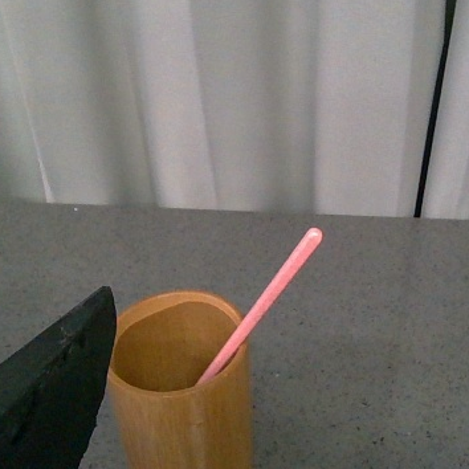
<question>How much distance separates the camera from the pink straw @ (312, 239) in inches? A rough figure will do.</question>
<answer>10 inches.</answer>
